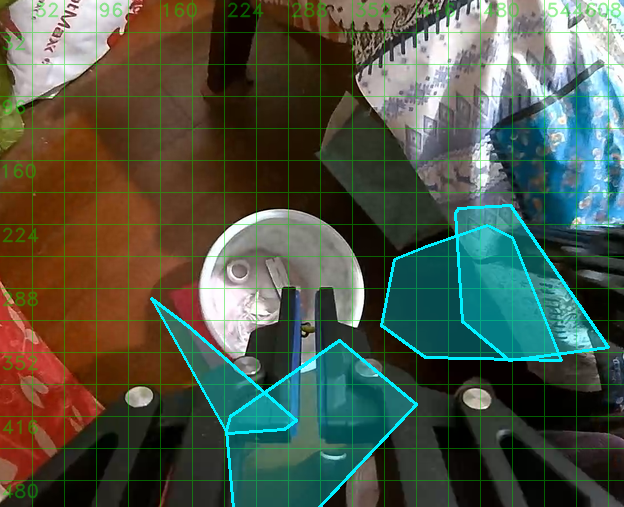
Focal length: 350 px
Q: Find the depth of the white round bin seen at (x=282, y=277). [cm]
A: 55.3
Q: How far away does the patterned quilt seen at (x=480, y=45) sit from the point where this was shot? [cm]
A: 20.6
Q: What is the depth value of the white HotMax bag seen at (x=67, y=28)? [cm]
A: 40.6
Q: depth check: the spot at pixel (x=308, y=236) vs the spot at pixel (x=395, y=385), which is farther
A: spot at pixel (x=308, y=236)
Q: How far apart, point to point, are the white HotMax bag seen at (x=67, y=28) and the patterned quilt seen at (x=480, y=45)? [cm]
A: 65.1
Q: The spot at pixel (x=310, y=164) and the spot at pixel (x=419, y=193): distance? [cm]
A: 21.2
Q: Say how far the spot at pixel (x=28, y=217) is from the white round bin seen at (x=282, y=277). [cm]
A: 46.8
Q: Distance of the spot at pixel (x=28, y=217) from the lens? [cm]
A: 45.8
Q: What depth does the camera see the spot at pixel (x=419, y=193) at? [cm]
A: 54.3
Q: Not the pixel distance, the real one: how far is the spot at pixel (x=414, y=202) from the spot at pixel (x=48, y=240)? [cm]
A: 63.2
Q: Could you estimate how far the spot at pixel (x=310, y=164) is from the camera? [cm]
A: 63.3
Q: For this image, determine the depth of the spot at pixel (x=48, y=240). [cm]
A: 46.8
